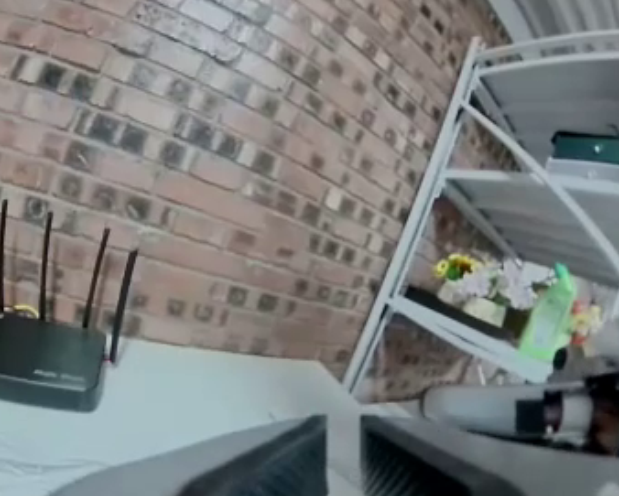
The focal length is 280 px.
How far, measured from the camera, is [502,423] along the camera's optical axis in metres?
0.11

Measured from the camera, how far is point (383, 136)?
2.421 ft

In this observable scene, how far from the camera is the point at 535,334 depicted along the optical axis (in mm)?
497

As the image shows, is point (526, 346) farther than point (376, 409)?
No

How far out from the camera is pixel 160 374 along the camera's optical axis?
1.485ft

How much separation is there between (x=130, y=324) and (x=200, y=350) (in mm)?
167

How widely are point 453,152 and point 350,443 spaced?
94.5cm

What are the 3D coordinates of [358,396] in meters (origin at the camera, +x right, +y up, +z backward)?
(0.172, -0.535, -0.894)

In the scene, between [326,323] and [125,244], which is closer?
[125,244]

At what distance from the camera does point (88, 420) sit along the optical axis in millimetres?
278

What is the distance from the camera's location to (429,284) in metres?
0.95

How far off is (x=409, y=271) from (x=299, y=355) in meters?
0.46

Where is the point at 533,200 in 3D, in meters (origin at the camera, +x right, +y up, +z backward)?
(0.611, 0.148, -0.626)

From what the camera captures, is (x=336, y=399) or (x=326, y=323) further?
(x=326, y=323)

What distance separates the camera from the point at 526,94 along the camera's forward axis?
74.7cm

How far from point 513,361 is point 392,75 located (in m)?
0.79

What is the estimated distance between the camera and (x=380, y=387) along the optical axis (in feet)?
3.09
